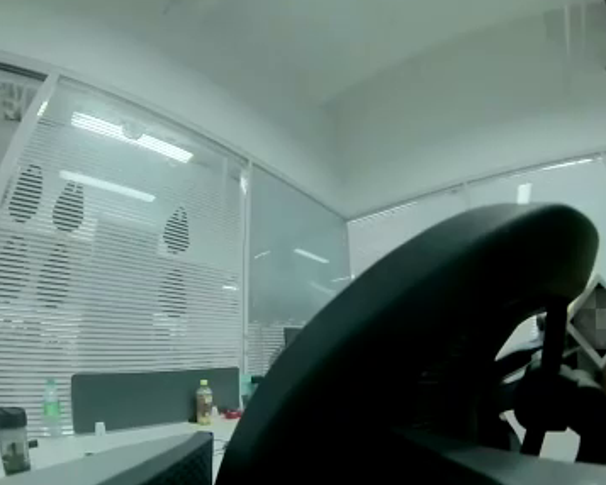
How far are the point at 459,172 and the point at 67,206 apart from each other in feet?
8.55

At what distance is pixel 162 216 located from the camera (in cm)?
123.7

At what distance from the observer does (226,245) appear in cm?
147.7

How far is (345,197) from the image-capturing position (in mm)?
2667

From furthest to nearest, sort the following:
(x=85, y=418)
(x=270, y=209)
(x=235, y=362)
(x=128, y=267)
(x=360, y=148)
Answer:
(x=360, y=148)
(x=270, y=209)
(x=235, y=362)
(x=128, y=267)
(x=85, y=418)

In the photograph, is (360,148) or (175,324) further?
(360,148)

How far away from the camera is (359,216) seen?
2517 millimetres

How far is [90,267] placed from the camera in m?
0.92

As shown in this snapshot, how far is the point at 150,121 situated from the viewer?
1.30 meters

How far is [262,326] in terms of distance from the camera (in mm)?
1486

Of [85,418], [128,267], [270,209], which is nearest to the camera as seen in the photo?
[85,418]

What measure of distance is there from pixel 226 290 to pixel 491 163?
88.28 inches

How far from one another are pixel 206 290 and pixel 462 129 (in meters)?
2.44

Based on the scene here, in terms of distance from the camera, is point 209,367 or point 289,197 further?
point 289,197

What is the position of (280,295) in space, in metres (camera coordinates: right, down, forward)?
(-0.147, 0.352, 1.680)

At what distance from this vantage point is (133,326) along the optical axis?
3.174ft

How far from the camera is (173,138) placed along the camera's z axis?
1.40m

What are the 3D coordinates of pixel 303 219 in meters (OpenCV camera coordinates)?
(0.000, -0.184, 2.085)

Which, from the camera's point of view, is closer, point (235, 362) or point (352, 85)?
point (235, 362)

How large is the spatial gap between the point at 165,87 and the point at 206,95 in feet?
0.96

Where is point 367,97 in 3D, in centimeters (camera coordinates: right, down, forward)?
(69.7, -162.7, 278.0)

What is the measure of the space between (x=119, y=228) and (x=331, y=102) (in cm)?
272.1

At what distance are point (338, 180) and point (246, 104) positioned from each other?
117.5cm
